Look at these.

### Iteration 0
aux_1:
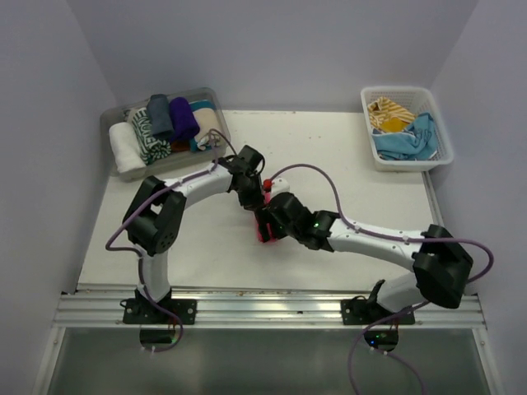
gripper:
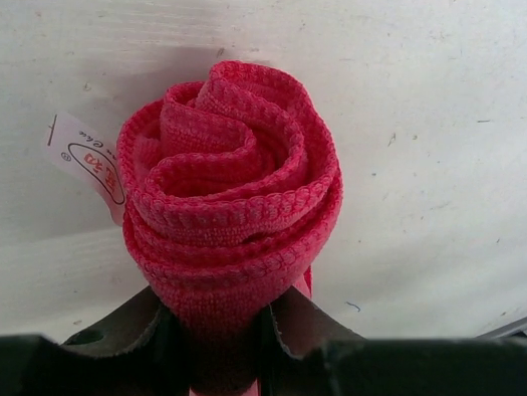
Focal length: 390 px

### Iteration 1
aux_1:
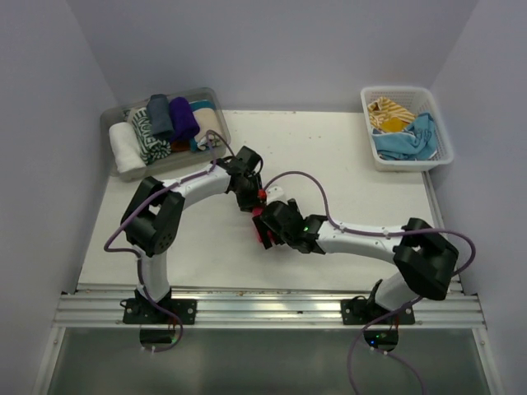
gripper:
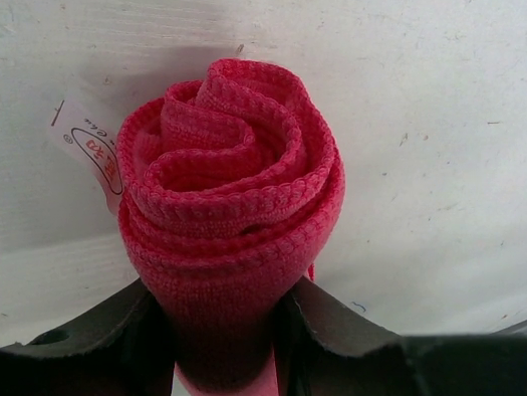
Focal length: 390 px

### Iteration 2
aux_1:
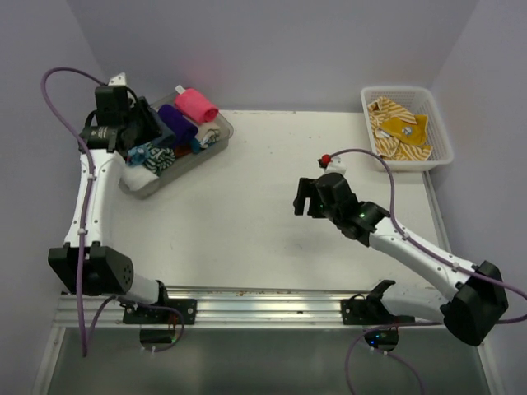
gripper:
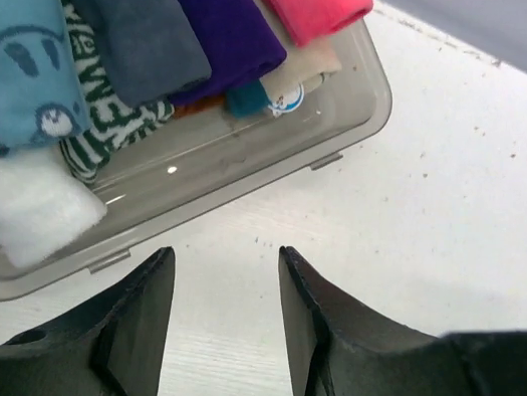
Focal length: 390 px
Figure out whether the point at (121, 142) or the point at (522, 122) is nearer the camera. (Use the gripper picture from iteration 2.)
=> the point at (121, 142)
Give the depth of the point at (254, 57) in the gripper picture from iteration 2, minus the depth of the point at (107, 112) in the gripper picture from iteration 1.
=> 7.7 in
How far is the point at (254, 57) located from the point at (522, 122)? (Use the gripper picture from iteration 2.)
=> 18.8 in
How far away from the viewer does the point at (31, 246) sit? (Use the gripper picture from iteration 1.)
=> 5.6 in
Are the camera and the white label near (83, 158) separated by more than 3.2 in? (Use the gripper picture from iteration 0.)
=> yes
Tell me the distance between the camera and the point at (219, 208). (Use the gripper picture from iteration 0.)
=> 3.2 in
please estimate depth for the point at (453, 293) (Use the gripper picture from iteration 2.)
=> 20.9 in
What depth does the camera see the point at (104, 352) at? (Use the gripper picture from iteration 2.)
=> 2.8 in
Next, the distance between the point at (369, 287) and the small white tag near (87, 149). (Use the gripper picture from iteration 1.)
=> 8.1 in
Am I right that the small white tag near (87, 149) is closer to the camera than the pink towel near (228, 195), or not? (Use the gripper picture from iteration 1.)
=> no
